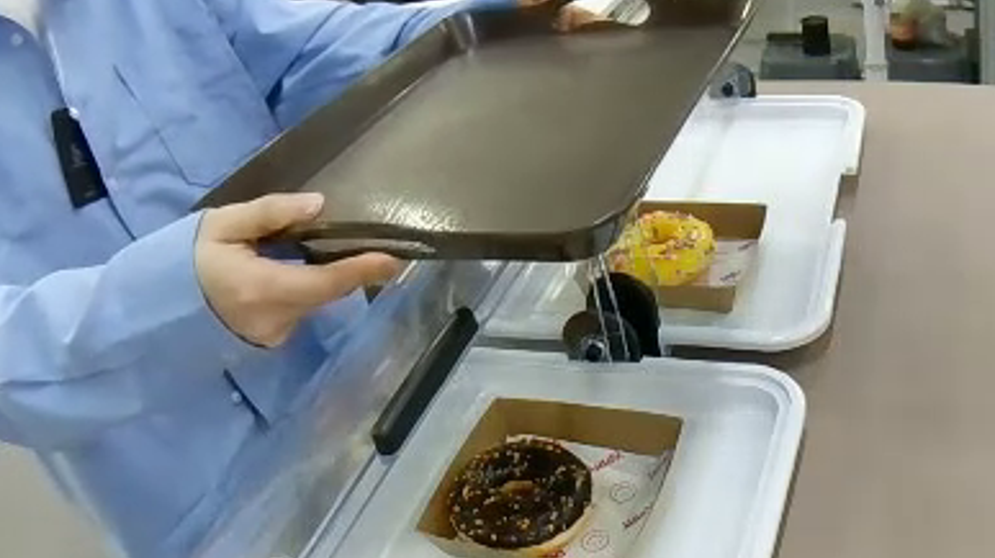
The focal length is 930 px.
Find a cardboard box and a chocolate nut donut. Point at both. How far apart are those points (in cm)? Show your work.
Cardboard box: at (641, 433), depth ≈ 63.0 cm
Chocolate nut donut: at (523, 497), depth ≈ 58.8 cm
Offset in the image plane ≈ 8.7 cm
Depth offset = 63.0 - 58.8 = 4.2 cm
Distance = √(offset in the image plane² + depth offset²) = √(8.7² + 4.2²) = 9.7 cm
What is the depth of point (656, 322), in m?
0.679
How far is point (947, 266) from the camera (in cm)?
75.1
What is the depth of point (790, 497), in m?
0.590
